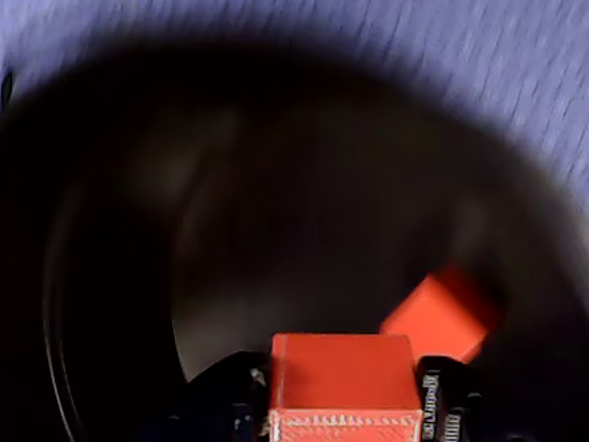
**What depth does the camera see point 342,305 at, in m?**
0.219 m.

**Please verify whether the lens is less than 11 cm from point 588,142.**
No.

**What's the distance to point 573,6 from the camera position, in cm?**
17.3 cm.

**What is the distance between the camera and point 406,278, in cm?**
21.1 cm.

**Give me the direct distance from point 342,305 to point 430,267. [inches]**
1.2 in.

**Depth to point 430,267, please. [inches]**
8.2 in.

